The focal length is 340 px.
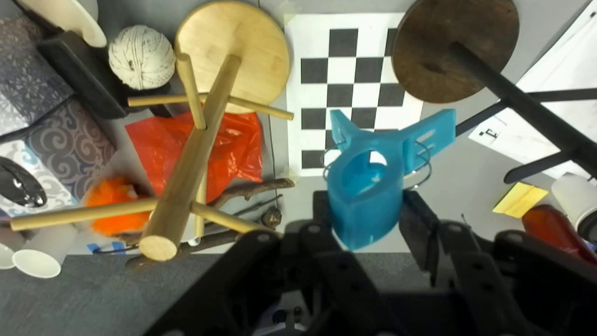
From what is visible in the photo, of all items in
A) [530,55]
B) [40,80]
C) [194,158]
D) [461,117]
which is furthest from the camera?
[461,117]

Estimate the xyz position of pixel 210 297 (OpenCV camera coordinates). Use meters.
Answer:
(-0.024, 0.035, 0.091)

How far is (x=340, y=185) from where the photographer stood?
0.150m

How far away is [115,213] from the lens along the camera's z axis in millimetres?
231

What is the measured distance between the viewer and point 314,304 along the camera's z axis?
110mm

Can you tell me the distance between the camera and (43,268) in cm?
65.1

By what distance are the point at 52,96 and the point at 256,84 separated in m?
0.264

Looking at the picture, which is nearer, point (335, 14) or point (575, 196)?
point (335, 14)

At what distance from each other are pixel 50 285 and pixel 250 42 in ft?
8.897

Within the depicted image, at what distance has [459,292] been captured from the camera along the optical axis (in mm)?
90

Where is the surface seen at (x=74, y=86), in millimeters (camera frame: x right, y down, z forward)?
(-312, -114, 475)

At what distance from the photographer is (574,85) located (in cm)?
51.7

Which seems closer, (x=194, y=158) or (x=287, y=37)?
(x=194, y=158)

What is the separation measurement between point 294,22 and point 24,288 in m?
2.908

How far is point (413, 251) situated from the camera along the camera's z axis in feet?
0.480

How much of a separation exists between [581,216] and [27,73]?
80.7cm

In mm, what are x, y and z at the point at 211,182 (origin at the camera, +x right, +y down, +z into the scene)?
(-142, 22, 548)

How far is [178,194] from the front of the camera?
235mm

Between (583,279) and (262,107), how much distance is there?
321 mm

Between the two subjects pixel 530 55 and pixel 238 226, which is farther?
pixel 530 55

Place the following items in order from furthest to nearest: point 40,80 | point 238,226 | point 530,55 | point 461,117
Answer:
point 461,117 → point 530,55 → point 40,80 → point 238,226

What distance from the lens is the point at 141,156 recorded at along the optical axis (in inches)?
18.89

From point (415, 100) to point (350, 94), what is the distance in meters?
0.102
